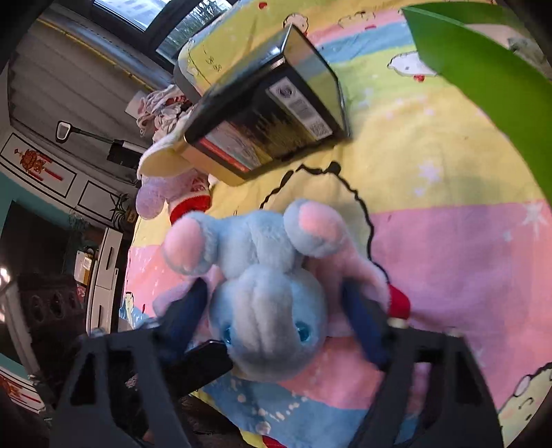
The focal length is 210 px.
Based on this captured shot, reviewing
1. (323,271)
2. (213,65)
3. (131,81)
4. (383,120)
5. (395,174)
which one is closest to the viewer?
(323,271)

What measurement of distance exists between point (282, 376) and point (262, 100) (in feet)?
0.532

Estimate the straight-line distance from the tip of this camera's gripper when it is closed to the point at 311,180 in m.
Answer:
0.088

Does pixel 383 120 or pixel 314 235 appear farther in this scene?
pixel 383 120

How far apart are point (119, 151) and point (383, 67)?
4.610 ft

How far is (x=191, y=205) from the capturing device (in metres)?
0.257

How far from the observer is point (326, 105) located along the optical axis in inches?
5.01

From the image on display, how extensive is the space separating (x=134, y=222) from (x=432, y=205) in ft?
7.882

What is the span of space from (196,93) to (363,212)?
0.685 metres

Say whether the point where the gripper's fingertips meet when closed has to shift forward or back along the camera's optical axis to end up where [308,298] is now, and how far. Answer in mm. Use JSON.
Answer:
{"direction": "back", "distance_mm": 41}

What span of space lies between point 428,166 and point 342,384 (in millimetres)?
146

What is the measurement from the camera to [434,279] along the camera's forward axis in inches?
3.44

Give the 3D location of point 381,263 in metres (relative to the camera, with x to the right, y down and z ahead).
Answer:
(0.061, 0.022, 0.112)

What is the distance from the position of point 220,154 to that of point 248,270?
134 mm

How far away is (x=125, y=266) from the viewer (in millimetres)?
1669

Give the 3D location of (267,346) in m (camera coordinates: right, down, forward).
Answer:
(-0.004, 0.049, 0.076)

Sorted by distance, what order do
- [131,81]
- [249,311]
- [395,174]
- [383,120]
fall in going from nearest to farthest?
[249,311] → [395,174] → [383,120] → [131,81]

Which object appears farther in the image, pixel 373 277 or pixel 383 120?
pixel 383 120

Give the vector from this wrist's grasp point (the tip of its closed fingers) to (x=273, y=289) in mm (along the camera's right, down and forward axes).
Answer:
(-3, -12, -51)

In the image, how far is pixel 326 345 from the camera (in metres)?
0.108

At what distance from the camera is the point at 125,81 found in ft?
2.623

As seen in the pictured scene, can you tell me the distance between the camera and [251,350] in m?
0.077

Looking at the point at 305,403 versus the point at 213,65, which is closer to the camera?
the point at 305,403

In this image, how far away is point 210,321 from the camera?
93mm

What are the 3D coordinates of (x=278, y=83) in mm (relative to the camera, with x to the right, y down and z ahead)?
(1, -91, 113)

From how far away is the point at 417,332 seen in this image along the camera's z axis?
62 mm

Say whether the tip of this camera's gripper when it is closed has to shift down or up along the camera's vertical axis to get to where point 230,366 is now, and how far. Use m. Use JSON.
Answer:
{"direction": "down", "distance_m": 0.029}
